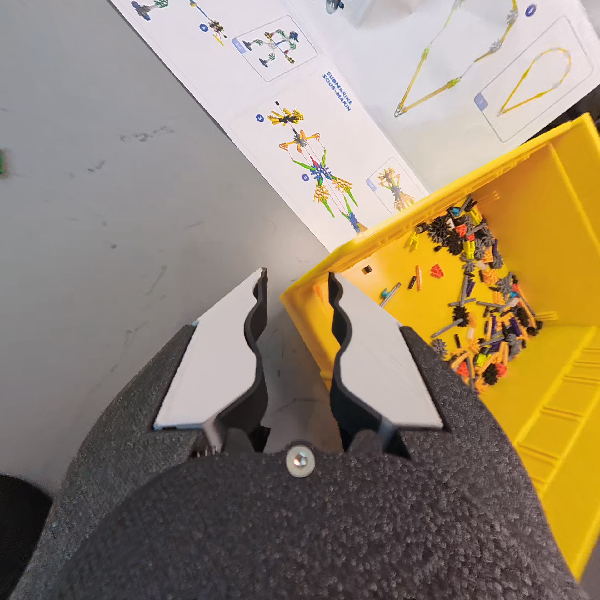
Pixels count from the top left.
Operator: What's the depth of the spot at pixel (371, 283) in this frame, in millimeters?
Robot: 231 millimetres.
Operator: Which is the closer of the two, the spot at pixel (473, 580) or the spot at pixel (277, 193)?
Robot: The spot at pixel (473, 580).
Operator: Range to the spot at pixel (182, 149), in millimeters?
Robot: 192 millimetres.
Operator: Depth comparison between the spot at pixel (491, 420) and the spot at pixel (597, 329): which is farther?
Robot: The spot at pixel (597, 329).
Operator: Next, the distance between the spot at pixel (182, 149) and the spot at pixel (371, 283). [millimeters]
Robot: 188 millimetres.
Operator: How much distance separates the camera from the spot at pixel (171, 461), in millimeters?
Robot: 55 millimetres.
